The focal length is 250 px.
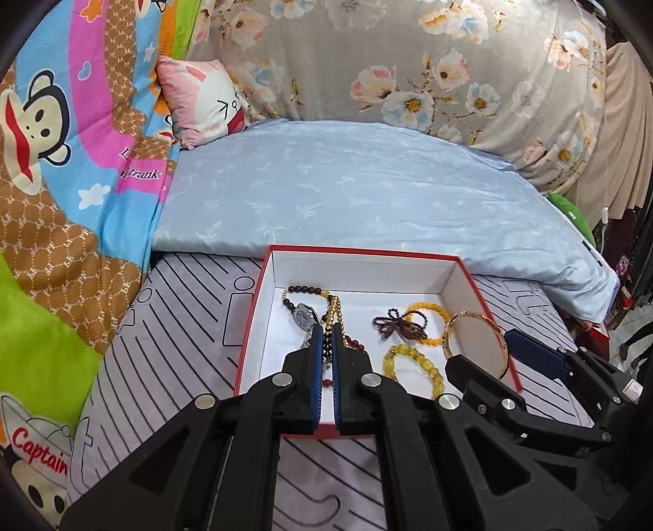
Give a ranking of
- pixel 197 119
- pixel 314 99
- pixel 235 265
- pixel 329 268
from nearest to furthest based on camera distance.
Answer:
pixel 329 268, pixel 235 265, pixel 197 119, pixel 314 99

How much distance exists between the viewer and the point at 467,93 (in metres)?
0.74

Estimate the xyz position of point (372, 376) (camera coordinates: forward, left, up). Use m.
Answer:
(0.078, -0.016, -0.038)

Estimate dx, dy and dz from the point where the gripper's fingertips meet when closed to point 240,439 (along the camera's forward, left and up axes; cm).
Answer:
(-8.1, 2.2, -0.9)

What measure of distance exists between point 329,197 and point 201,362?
330mm

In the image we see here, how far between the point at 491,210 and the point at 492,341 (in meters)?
0.43

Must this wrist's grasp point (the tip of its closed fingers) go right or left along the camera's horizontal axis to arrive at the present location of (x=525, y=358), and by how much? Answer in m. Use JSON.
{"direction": "right", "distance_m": 0.138}

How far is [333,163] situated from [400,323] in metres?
0.44

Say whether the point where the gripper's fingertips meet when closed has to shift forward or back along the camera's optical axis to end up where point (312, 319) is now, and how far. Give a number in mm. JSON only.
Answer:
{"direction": "forward", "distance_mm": 124}

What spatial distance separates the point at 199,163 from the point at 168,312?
429 mm

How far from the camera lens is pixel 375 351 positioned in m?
0.25

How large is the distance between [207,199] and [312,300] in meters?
0.26

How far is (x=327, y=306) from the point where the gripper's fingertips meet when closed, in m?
0.16

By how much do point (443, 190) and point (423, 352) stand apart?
428 millimetres

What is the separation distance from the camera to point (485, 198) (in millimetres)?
551

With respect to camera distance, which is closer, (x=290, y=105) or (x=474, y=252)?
(x=474, y=252)

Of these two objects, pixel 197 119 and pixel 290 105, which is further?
pixel 290 105

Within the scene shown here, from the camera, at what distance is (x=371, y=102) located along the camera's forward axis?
85.4 cm

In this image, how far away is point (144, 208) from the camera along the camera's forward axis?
32.2cm

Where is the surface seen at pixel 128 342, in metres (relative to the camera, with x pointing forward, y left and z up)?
(0.212, 0.227, -0.089)

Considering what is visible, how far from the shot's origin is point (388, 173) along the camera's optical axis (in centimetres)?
56.5

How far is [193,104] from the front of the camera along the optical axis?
1.898 feet

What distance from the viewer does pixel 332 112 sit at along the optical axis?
2.950ft

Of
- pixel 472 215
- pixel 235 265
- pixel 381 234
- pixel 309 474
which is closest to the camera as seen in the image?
pixel 309 474

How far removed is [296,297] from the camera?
298mm

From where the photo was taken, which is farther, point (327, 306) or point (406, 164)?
point (406, 164)

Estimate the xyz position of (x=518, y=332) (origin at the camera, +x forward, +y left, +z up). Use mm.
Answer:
(136, -137, -48)
